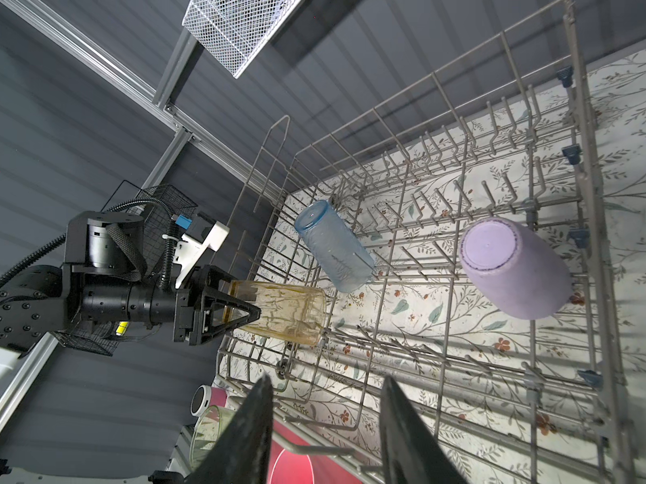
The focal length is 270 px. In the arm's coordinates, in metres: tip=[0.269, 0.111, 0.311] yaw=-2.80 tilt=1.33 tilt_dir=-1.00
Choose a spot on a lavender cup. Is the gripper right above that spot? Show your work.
Lavender cup: pixel (519, 273)
Spot straight below the gripper: (529, 465)
Error right in the image ≈ 0.068 m (as if seen from straight overhead; perspective puts the point's pixel left of the landing spot)
Error up in the image ≈ 0.103 m
Image right, in the arm's axes = (cos(yaw), sin(yaw)) = (cos(-2.80), sin(-2.80)) = (-0.942, -0.335)
Image up, in the arm's axes = (-sin(yaw), cos(yaw)) = (0.335, -0.942)
Move = error right · image right + error up · image up = 0.068 · (-0.942, -0.335) + 0.103 · (0.335, -0.942) = (-0.030, -0.120) m
Target = tip + move = (0.269, 0.111) + (-0.030, -0.120) = (0.239, -0.009) m
Distance to move = √((-0.030)² + (-0.120)²) = 0.124 m
Lined up (within 0.02 m)? 0.124 ≥ 0.02, so no
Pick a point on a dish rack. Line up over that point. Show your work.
Dish rack: pixel (562, 430)
Spot straight below the gripper: (529, 465)
Error right in the image ≈ 0.032 m
Error up in the image ≈ 0.024 m
Image right, in the arm's axes = (cos(yaw), sin(yaw)) = (cos(-2.80), sin(-2.80)) = (-0.942, -0.335)
Image up, in the arm's axes = (-sin(yaw), cos(yaw)) = (0.335, -0.942)
Move = error right · image right + error up · image up = 0.032 · (-0.942, -0.335) + 0.024 · (0.335, -0.942) = (-0.022, -0.033) m
Target = tip + move = (0.269, 0.111) + (-0.022, -0.033) = (0.247, 0.078) m
Distance to move = √((-0.022)² + (-0.033)²) = 0.040 m
Lined up before the move (within 0.02 m)? 0.040 ≥ 0.02, so no
